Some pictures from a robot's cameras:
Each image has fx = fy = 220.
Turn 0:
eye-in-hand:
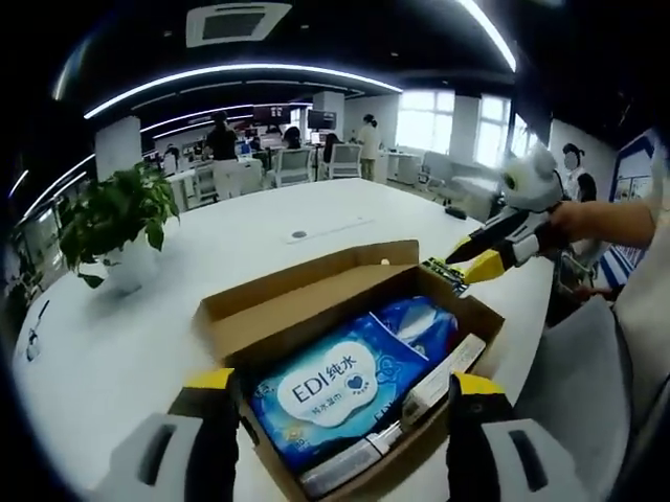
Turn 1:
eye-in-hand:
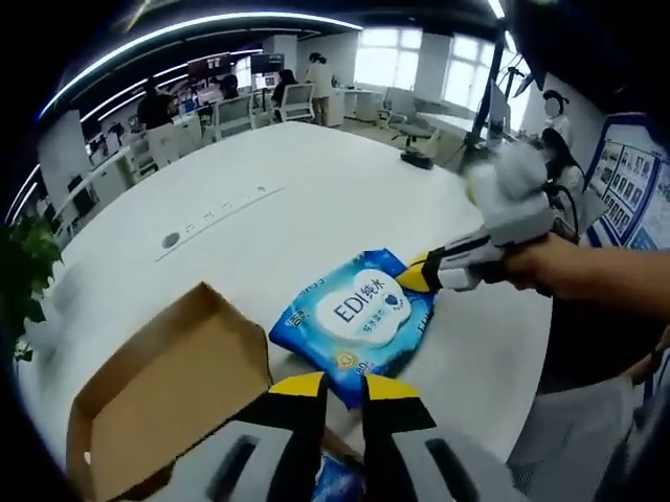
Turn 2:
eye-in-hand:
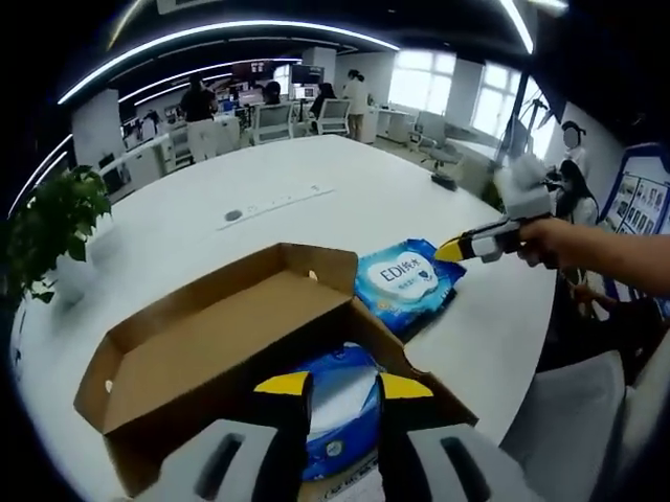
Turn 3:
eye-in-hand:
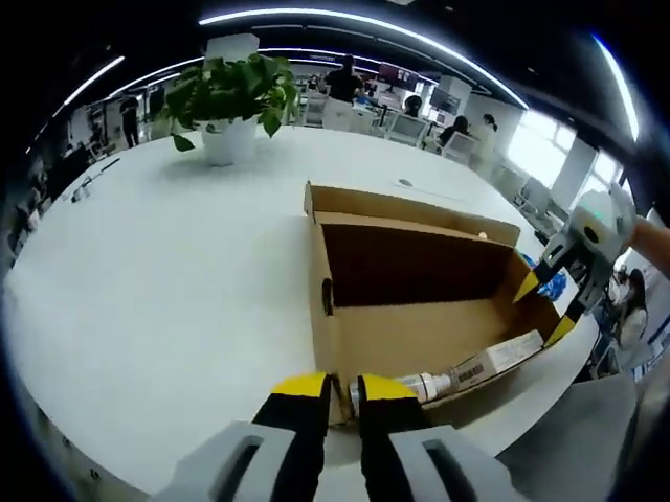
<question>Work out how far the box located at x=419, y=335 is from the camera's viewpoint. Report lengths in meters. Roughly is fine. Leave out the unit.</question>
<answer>0.2</answer>
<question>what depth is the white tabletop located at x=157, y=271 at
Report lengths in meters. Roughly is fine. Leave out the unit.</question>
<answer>0.2</answer>
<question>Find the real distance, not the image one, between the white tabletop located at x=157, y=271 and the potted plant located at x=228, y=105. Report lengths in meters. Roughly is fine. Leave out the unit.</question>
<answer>0.3</answer>
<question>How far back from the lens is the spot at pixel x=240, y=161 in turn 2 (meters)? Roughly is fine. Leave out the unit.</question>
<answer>0.7</answer>
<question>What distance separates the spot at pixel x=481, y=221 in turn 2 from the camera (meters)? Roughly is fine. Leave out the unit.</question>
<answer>0.5</answer>
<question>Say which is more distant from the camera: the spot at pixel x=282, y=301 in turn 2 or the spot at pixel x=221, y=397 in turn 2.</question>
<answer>spot at pixel x=282, y=301 in turn 2</answer>
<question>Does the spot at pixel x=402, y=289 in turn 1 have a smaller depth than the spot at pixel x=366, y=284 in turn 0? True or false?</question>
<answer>True.</answer>
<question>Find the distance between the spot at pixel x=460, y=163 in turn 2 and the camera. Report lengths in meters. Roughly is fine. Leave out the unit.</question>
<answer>1.8</answer>
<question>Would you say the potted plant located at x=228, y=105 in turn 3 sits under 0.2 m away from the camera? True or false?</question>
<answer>False.</answer>
